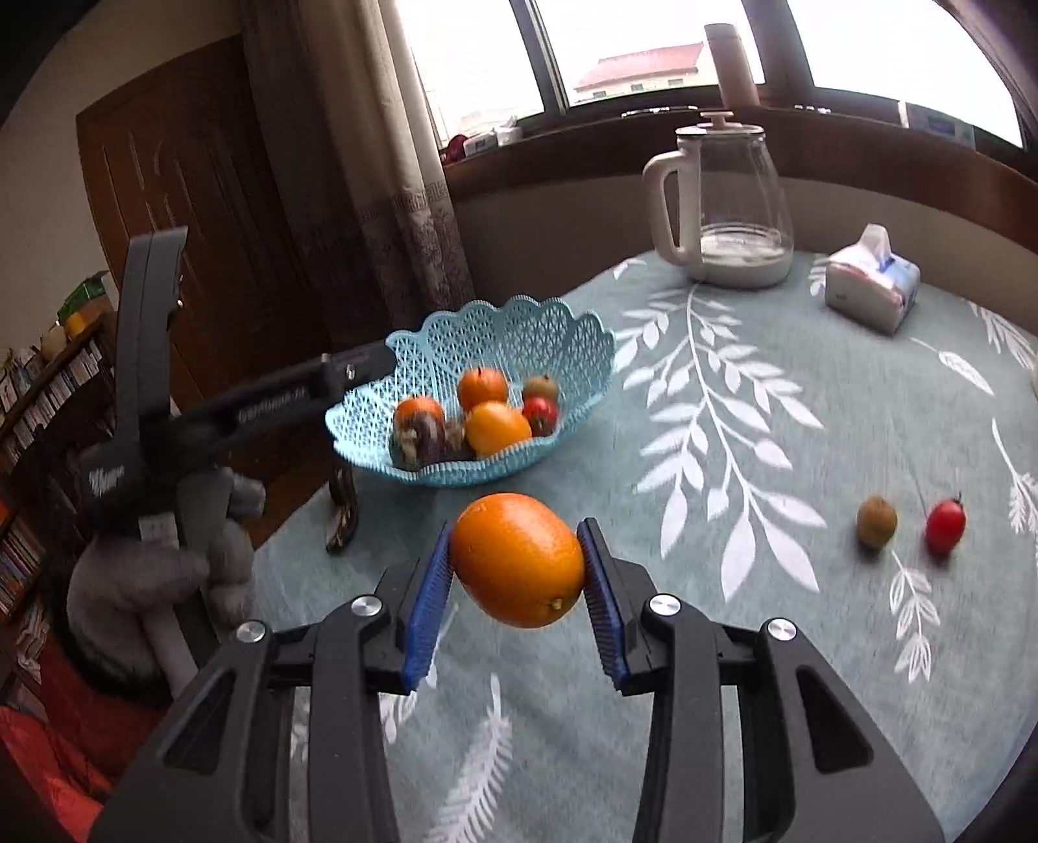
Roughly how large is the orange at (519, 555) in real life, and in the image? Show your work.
Actual size ≈ 3.4 cm
Endpoints: (475, 600), (558, 517)
Apparent size = √((558 - 475)² + (600 - 517)²) = 117 px
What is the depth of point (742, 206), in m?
0.346
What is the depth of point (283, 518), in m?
1.438
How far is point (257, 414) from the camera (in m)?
0.124
